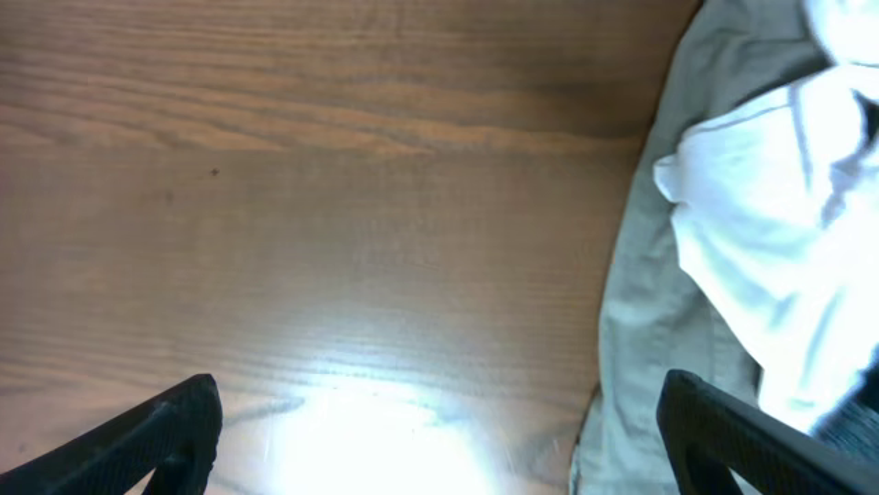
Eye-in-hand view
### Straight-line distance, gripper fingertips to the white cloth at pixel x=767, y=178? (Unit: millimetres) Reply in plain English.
272 mm, roughly.

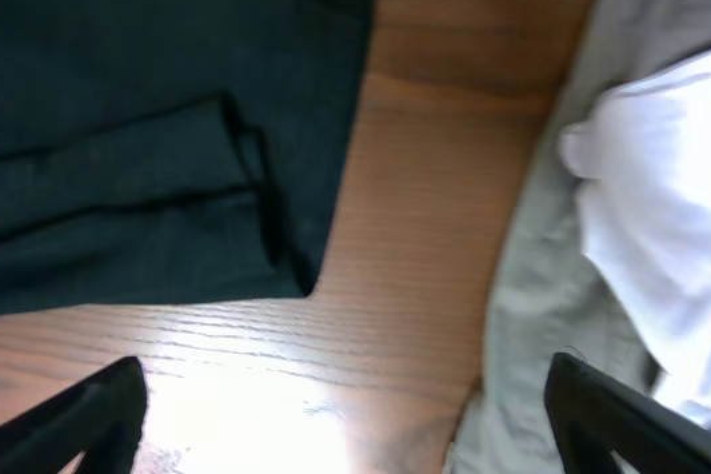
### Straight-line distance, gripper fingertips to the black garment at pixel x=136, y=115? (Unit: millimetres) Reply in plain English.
219 mm, roughly.

